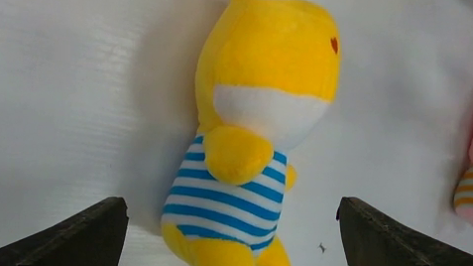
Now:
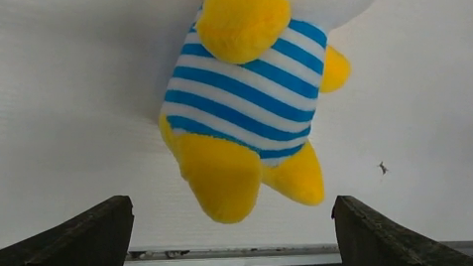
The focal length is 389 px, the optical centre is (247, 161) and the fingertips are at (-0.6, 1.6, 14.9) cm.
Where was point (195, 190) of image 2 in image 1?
out of view
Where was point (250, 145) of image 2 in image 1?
[245, 242]
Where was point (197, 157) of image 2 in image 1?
[210, 256]
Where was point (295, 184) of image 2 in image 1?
out of view
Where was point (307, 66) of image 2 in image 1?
[278, 180]
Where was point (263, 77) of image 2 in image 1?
[253, 193]
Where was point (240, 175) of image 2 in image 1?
out of view
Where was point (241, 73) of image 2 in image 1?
[238, 191]
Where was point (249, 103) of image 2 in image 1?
[244, 212]
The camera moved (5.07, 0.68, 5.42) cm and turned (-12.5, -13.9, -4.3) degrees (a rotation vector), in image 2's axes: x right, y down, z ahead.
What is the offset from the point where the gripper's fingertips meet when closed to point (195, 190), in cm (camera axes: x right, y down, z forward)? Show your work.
In image 1: out of view, so can't triangulate
Estimated depth ≈ 16.2 cm
Right of the camera = (x - centre x) · depth / focal length = (195 - 247) · 16.2 / 389 = -2.2 cm
Down from the camera = (y - centre y) · depth / focal length = (190 - 161) · 16.2 / 389 = 1.2 cm
From the fingertips = (right, down, depth) - fingertips = (-2.2, 1.2, 16.2) - (-0.6, 1.6, 14.9) = (-1.6, -0.4, 1.3) cm
Between the fingers? maybe
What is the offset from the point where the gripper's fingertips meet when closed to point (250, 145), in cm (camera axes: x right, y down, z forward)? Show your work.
In image 1: (245, 242)
Lens distortion: small
Corrected for the turn = (245, 242) rotated by (12.5, 13.9, 4.3) degrees = (337, 160)
Parallax in x = 337 - 250 = 87 px
Pixels from centre = 337 - 247 = 90 px
Depth = (focal length · move right - pixels from centre · move ahead) / parallax = (389 · 5.07 - 90 · 5.42) / 87 = (1972.23 - 487.8) / 87 = 1484.43 / 87 = 17.1 cm
Right of the camera = (x - centre x) · depth / focal length = (250 - 247) · 17.1 / 389 = 0.1 cm
Down from the camera = (y - centre y) · depth / focal length = (145 - 161) · 17.1 / 389 = -0.7 cm
From the fingertips = (right, down, depth) - fingertips = (0.1, -0.7, 17.1) - (-0.6, 1.6, 14.9) = (0.7, -2.3, 2.2) cm
Between the fingers? no
